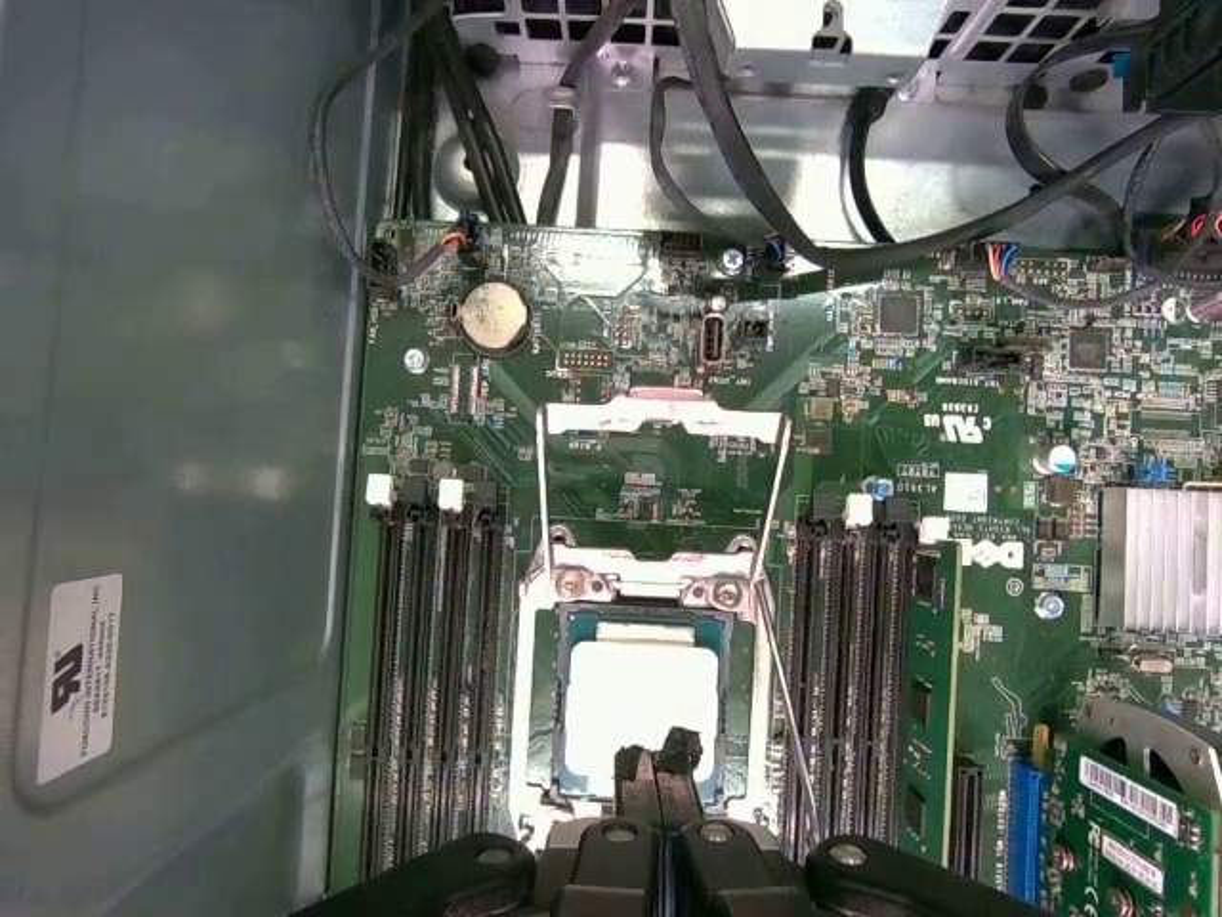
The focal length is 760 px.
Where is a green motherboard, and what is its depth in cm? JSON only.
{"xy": [638, 444], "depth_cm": 23.1}
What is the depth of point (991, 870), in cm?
22.4
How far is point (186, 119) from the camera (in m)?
0.14
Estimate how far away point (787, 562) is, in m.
0.23
